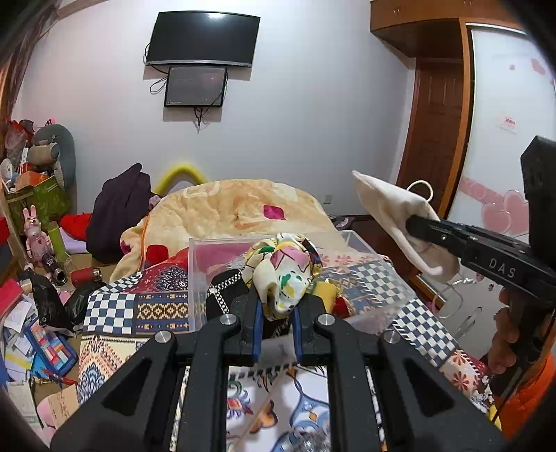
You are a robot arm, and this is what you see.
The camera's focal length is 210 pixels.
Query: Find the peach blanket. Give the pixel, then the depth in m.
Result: [236, 205], 0.78m
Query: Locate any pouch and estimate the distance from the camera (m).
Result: [393, 212], 0.16m
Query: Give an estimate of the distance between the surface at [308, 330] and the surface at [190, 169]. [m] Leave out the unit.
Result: 1.52
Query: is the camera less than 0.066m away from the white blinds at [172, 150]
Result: not in this picture
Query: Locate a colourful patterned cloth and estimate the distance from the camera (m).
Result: [283, 269], 0.11m
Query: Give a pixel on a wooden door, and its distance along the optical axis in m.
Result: [431, 132], 1.58m
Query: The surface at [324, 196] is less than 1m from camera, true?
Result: no
